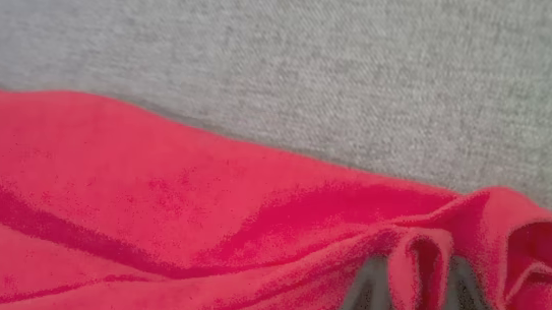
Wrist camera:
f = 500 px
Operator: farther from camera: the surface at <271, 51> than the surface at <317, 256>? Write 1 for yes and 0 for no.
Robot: 1
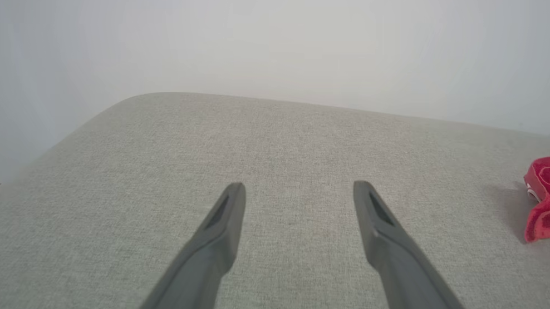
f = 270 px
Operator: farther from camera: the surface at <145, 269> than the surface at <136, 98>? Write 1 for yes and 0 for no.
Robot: 0
